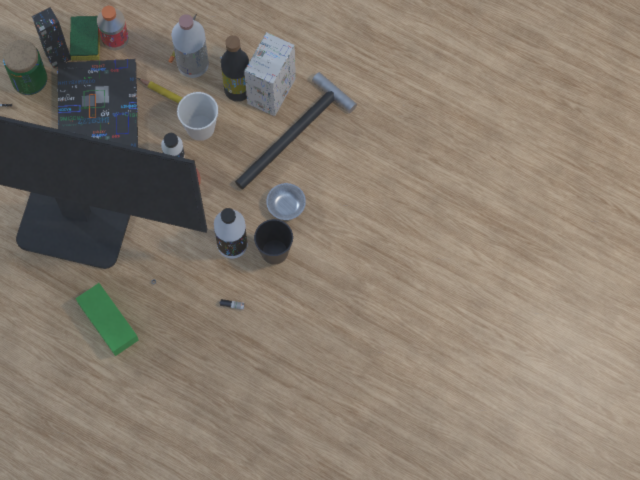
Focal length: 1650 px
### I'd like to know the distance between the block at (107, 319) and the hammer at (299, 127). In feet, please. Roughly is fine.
about 2 ft

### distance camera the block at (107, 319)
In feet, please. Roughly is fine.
about 11 ft

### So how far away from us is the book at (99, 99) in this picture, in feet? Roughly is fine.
about 12 ft

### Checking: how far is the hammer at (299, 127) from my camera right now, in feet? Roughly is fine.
about 12 ft

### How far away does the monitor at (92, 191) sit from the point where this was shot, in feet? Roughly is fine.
about 11 ft

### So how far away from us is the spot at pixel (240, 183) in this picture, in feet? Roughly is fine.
about 11 ft

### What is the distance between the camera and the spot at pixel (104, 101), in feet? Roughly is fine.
about 12 ft

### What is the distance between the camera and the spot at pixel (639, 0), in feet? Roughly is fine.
about 12 ft

